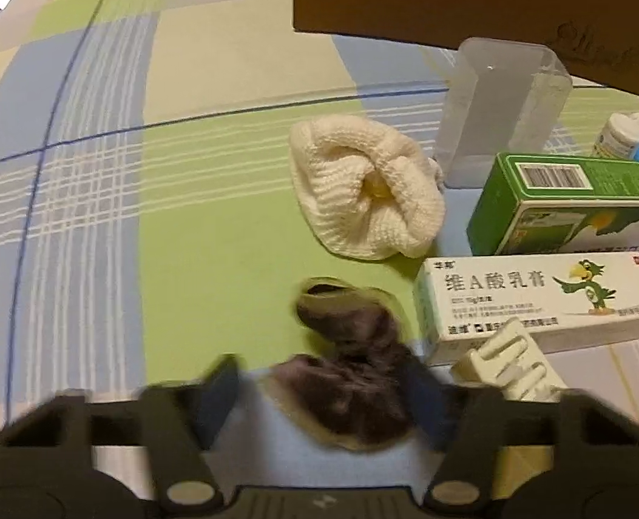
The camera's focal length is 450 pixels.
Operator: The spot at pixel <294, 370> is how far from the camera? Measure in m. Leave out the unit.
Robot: 0.143
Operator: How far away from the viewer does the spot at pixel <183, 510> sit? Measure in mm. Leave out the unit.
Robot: 57
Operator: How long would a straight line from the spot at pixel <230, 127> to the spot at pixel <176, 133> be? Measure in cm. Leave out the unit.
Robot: 3.5
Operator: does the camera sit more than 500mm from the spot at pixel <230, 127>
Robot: no
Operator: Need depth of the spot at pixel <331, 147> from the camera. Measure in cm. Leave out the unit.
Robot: 19.5
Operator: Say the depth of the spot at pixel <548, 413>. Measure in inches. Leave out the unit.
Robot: 3.2
